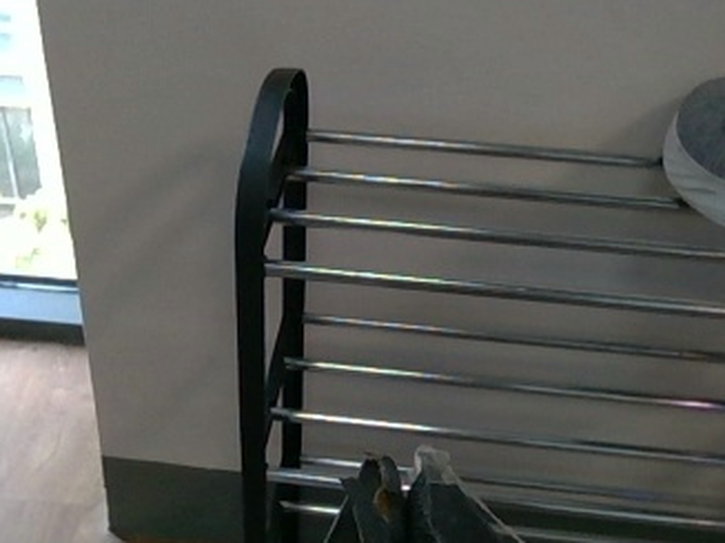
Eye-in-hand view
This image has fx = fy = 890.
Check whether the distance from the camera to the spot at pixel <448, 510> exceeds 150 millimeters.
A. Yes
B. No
B.
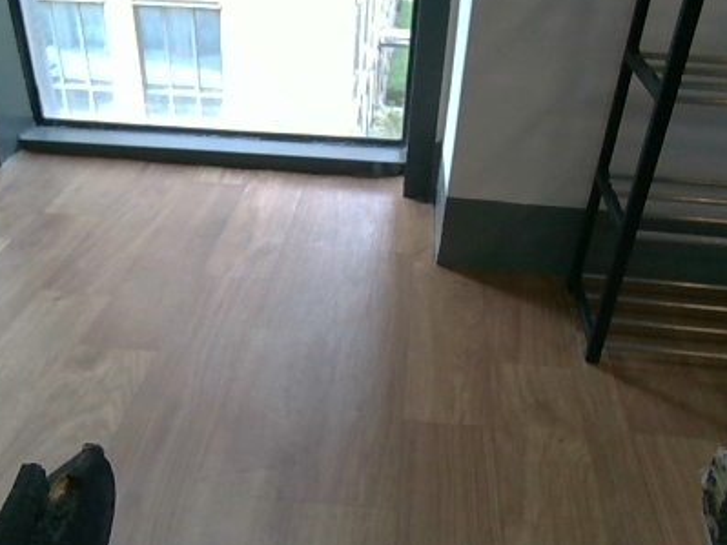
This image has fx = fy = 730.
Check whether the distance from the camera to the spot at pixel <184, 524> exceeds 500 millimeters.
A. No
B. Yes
B.
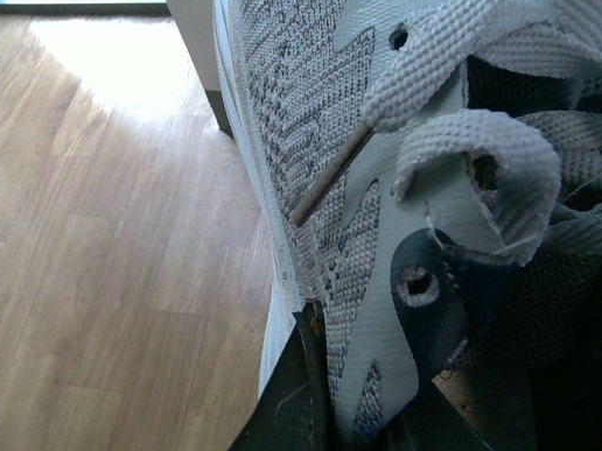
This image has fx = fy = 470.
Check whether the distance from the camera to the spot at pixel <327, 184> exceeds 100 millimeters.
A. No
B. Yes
A.
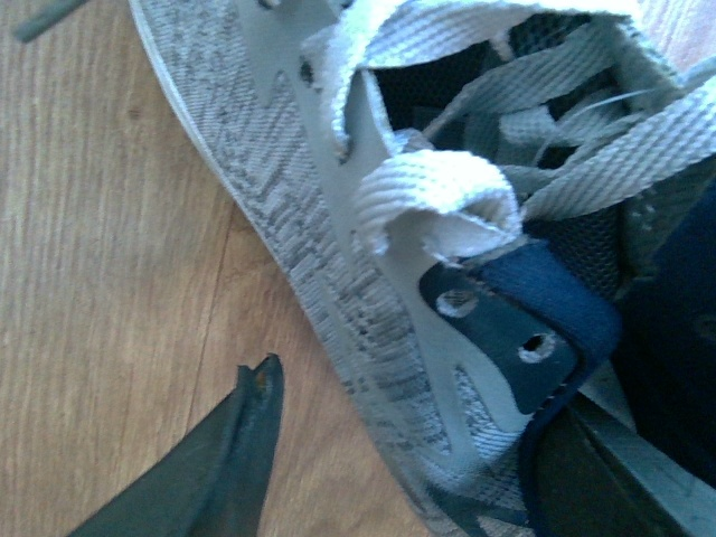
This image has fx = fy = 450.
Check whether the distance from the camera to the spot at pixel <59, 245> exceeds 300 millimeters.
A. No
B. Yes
A.
